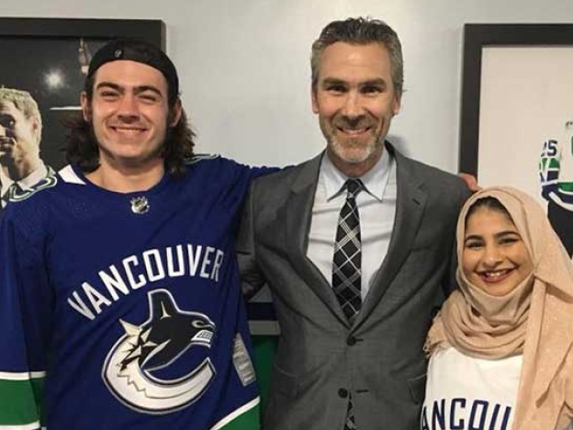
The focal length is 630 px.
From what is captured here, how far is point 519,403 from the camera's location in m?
1.04

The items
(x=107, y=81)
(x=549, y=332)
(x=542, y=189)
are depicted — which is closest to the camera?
(x=549, y=332)

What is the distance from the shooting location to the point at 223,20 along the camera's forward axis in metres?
1.59

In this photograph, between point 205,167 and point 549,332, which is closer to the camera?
point 549,332

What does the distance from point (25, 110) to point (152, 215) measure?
575 mm

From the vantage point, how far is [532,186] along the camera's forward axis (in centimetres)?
149

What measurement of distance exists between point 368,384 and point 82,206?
0.65m

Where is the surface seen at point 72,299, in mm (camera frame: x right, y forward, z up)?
(-406, 1231, -162)

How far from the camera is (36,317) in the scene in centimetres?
123

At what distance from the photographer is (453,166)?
1.54 metres

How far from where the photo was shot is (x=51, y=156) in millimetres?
1619

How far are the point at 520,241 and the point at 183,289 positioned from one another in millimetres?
652

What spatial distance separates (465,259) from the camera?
1.17m

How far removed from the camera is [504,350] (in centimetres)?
109

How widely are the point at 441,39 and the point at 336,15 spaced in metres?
0.26

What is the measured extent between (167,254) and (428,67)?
30.7 inches

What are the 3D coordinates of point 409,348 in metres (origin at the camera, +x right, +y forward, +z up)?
(0.25, 1.24, -0.27)

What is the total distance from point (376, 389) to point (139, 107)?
2.36 feet

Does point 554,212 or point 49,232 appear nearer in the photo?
point 49,232

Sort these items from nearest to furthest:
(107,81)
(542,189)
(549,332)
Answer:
1. (549,332)
2. (107,81)
3. (542,189)

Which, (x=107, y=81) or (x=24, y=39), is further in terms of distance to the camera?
(x=24, y=39)

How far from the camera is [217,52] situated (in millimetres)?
1597

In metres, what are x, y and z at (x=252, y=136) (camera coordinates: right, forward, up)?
(-0.08, 1.60, 0.19)
